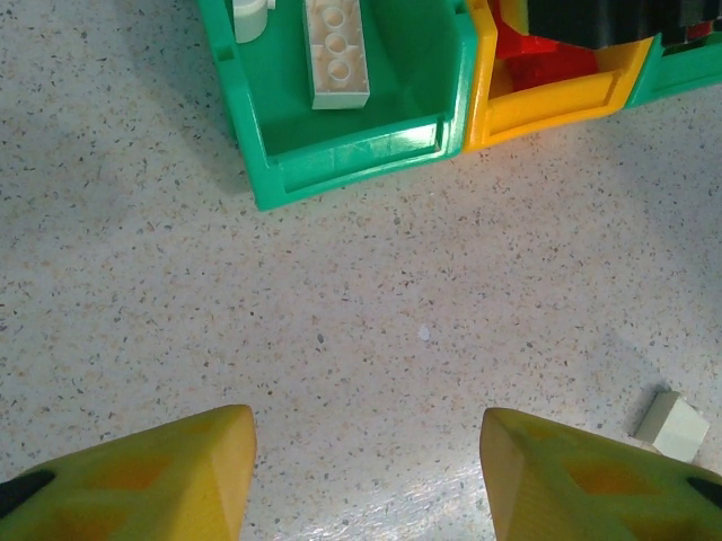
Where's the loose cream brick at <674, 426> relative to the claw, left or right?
Right for the loose cream brick at <674, 426>.
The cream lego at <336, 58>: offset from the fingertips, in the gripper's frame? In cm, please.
It's 1.9 cm to the left, 6.7 cm up and 20.8 cm forward.
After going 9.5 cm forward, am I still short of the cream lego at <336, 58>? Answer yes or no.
Yes.
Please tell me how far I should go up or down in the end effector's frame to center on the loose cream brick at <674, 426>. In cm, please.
You'd move 14.8 cm down.
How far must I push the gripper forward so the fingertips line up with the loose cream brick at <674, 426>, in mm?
Close to 144 mm.
